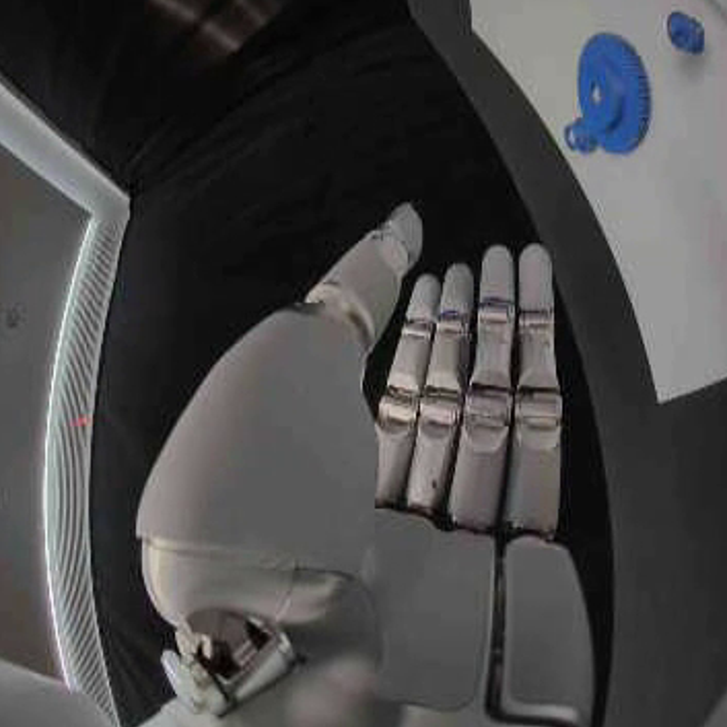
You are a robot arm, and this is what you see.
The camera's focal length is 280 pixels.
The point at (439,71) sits 71 cm from the camera.
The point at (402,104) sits 74 cm from the camera.
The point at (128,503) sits 93 cm from the camera.
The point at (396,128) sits 73 cm from the camera.
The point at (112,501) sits 99 cm from the camera.
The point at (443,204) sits 66 cm from the camera.
